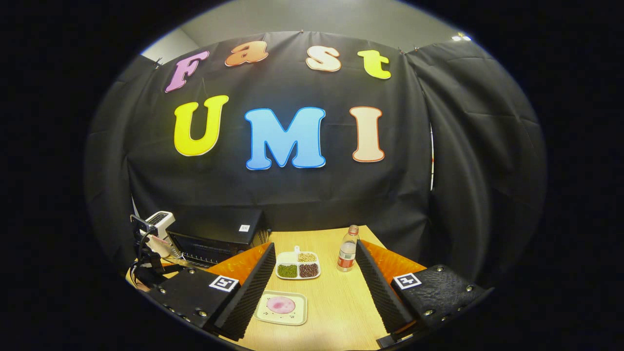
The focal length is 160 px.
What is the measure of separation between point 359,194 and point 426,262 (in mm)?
915

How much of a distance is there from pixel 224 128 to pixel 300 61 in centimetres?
59.9

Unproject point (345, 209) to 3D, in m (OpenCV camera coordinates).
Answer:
(0.168, 0.186, 0.817)

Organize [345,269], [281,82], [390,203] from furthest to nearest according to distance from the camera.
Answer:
[390,203] > [281,82] > [345,269]

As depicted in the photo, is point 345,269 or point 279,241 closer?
point 345,269

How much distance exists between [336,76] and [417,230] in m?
1.240

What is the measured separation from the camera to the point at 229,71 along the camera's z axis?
22.24 inches

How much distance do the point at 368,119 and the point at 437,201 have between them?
769 mm

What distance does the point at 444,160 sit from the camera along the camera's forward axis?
76.0 centimetres

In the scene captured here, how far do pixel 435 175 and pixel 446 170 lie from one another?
10.0cm

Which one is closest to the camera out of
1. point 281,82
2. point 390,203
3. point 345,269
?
point 345,269

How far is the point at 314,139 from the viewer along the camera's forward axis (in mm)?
731

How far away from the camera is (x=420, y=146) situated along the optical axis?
83.0 cm

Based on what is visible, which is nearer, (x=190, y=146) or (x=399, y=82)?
(x=190, y=146)

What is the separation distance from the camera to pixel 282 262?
0.547 m

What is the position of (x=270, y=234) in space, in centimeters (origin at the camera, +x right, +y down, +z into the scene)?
(-22.8, 32.9, 76.3)

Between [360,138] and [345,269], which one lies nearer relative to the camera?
[345,269]

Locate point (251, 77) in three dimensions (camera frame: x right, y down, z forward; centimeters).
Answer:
(-33.3, -61.6, 62.0)

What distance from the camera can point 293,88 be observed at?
676 mm

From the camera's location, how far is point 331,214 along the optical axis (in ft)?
2.652

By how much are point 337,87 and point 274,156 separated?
1.769 ft

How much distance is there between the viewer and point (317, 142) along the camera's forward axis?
0.735 m

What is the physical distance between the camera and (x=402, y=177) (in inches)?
33.18
